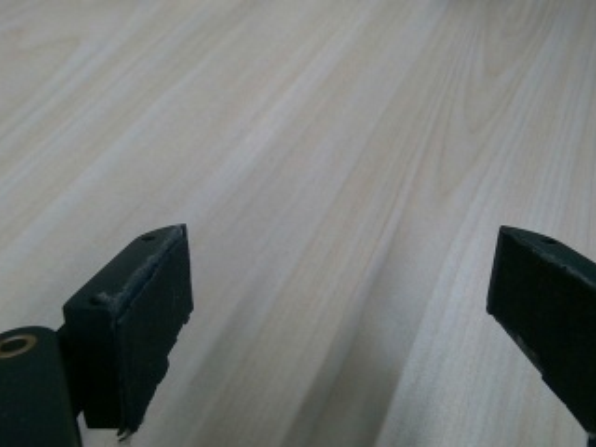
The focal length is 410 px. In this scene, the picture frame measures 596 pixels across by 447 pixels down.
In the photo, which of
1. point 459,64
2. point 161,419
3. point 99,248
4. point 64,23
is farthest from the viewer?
point 459,64

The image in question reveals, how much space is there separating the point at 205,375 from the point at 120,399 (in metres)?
0.06

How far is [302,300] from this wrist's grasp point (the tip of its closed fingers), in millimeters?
30

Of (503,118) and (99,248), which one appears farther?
(503,118)

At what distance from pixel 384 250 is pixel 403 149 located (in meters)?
0.05

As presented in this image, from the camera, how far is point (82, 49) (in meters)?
0.17

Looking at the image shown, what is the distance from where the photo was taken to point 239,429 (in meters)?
0.12

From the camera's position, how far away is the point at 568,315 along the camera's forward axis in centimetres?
6.3

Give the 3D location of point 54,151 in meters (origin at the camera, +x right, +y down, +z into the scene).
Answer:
(-0.088, -0.026, 0.148)

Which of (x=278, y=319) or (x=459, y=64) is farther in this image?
(x=459, y=64)

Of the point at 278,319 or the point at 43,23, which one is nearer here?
the point at 278,319

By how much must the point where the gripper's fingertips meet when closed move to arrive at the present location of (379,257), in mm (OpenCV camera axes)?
(17, 5, 32)

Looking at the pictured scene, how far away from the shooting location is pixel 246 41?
0.19 metres

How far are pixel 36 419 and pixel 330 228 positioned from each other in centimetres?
11.2

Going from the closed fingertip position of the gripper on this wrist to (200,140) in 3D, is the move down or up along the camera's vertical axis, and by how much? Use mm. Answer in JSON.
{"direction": "up", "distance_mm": 40}

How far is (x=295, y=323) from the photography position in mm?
131

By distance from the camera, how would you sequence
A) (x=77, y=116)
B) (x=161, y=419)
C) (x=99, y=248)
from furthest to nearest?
1. (x=77, y=116)
2. (x=99, y=248)
3. (x=161, y=419)

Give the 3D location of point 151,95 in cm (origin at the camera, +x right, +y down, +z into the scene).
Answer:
(-5.9, -5.2, 16.5)

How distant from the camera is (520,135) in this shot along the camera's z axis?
184 millimetres

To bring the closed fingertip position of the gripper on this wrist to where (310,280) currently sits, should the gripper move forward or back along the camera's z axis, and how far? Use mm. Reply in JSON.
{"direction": "forward", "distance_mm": 25}

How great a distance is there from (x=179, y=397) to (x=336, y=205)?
0.273 feet

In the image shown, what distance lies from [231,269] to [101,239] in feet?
0.14

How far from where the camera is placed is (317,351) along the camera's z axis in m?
0.13

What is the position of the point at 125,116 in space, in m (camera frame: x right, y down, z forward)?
(-0.067, -0.042, 0.159)

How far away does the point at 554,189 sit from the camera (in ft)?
0.56

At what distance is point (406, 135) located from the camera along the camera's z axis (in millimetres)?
174

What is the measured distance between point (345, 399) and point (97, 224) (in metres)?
0.10
